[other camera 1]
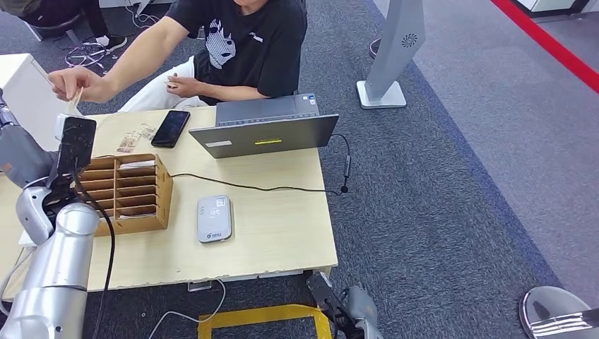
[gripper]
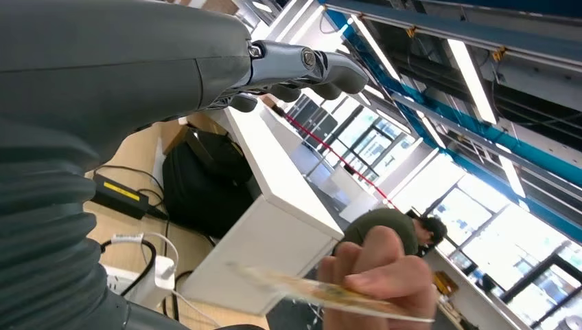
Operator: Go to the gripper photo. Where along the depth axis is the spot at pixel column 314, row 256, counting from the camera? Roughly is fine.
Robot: 58 cm.
